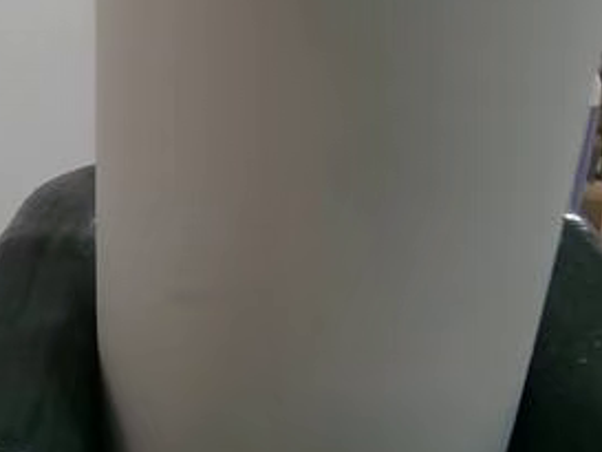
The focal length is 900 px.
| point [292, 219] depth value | 5.5 centimetres |
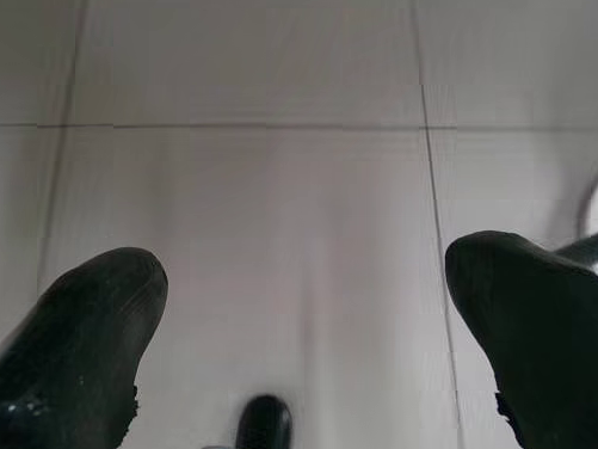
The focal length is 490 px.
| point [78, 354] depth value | 6.4 centimetres |
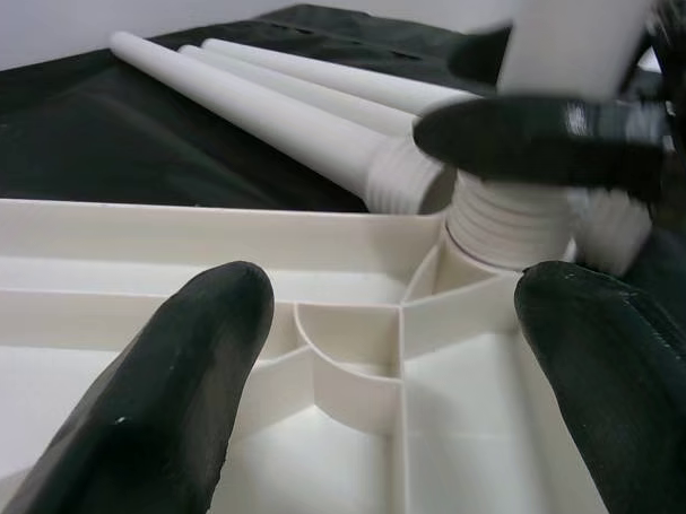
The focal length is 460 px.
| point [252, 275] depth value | 9.6 centimetres |
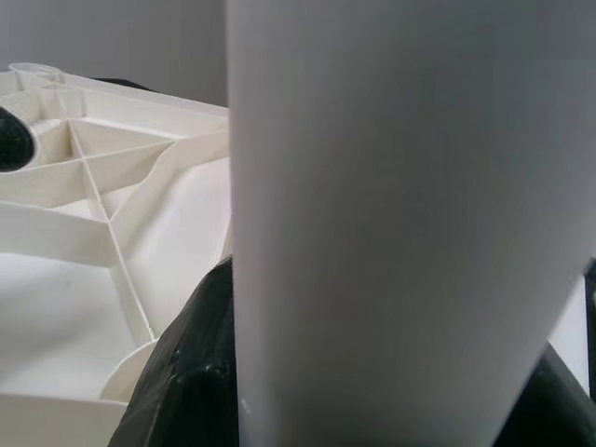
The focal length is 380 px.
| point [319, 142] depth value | 4.7 centimetres |
